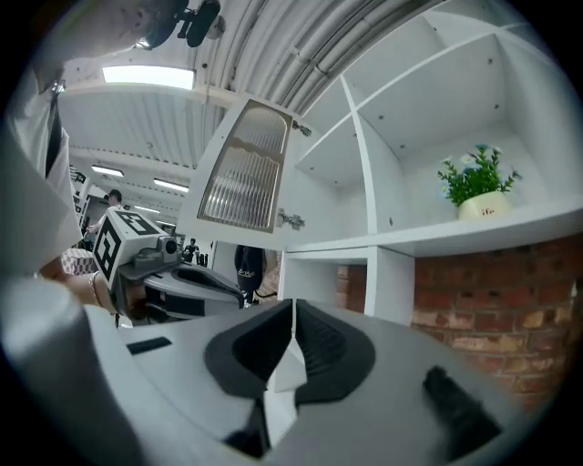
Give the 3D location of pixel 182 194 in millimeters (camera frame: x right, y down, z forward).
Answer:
(-3678, -1242, 3745)

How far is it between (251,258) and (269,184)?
0.36m

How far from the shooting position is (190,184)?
307 mm

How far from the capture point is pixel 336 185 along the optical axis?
561 millimetres

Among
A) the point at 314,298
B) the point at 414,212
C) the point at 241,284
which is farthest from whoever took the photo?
the point at 241,284

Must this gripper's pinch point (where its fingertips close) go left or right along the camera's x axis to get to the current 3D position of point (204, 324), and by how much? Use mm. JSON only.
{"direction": "left", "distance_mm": 37}

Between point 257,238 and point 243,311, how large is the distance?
307 mm

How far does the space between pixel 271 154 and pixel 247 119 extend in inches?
7.07

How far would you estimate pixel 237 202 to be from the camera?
36.6 centimetres

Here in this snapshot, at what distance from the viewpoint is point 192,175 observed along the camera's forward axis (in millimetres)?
2525

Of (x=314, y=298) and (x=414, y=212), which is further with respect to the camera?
(x=314, y=298)

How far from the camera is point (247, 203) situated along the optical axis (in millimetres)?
380

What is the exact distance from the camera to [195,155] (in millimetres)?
2118

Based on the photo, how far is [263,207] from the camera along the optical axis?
1.314ft

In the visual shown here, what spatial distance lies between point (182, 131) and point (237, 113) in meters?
2.25

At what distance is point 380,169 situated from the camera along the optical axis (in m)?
0.23

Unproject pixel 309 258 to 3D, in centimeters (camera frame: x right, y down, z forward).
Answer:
(3.4, 5.9, 30.2)

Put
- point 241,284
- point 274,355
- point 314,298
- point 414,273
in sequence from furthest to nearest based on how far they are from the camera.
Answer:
point 241,284 > point 314,298 > point 414,273 > point 274,355

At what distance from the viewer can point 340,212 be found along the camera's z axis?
55.6 cm

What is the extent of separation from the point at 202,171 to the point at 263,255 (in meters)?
0.46

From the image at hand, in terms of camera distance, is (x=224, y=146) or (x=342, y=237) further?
(x=342, y=237)

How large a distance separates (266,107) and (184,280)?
689 mm

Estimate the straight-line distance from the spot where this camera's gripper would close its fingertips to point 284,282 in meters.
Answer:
0.29

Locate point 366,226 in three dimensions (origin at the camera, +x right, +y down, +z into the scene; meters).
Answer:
(0.255, -0.020, 0.448)

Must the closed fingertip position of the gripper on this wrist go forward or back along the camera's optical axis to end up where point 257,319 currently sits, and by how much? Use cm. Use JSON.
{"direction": "back", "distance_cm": 3.5}

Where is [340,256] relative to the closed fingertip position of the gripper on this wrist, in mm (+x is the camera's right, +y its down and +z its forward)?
(86, -11, 120)

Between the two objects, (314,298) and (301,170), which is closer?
(314,298)
